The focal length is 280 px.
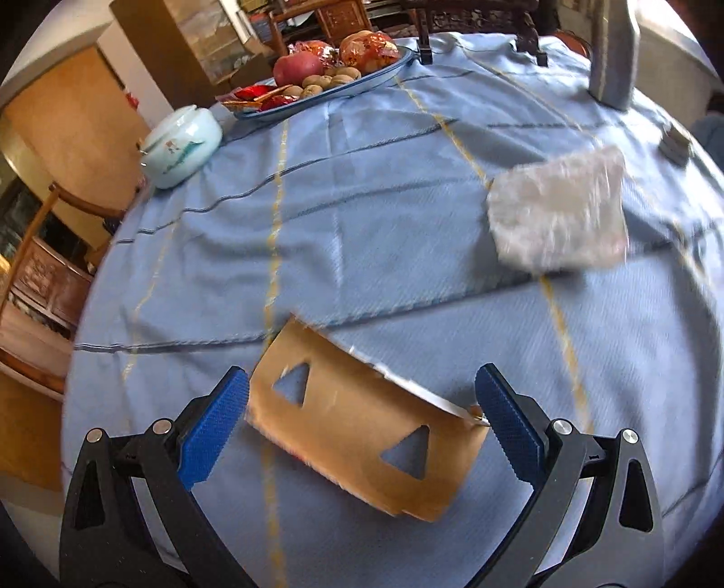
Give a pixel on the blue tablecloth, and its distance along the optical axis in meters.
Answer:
(363, 204), 0.185 meters

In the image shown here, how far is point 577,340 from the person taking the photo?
10.5cm

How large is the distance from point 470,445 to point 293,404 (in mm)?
84

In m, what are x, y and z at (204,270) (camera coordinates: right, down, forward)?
(-0.127, -0.016, 0.198)

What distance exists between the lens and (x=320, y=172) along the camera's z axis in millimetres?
218

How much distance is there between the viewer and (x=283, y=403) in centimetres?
12.6

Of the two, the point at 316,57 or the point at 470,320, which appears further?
the point at 316,57

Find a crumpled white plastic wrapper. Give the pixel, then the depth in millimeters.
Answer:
(559,216), 116 millimeters

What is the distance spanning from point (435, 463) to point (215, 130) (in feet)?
1.430

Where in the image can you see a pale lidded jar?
(182, 144)

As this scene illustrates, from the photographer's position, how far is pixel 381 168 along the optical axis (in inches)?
7.89

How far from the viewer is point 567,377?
9.9cm

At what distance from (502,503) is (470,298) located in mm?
101

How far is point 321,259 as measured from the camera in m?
0.170

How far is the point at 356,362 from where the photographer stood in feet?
0.416

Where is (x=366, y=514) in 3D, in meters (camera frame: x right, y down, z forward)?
(0.002, 0.099, 0.094)

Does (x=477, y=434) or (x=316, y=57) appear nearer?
(x=477, y=434)

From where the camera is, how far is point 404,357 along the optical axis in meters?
0.128

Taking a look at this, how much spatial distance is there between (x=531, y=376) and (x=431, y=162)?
16.3 cm

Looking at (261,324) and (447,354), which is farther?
(261,324)
